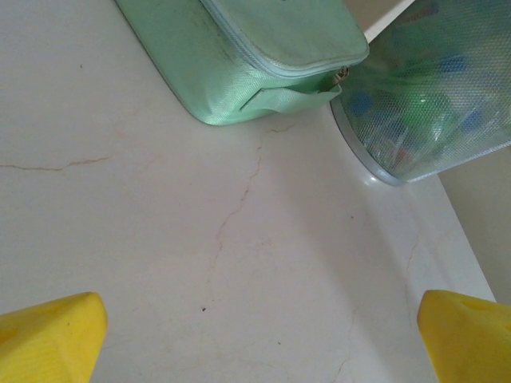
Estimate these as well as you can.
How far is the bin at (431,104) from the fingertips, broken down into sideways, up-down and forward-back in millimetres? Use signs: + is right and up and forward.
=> (201, 6, 304)
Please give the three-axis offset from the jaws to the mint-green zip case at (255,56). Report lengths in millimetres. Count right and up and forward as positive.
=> (-3, 62, 183)
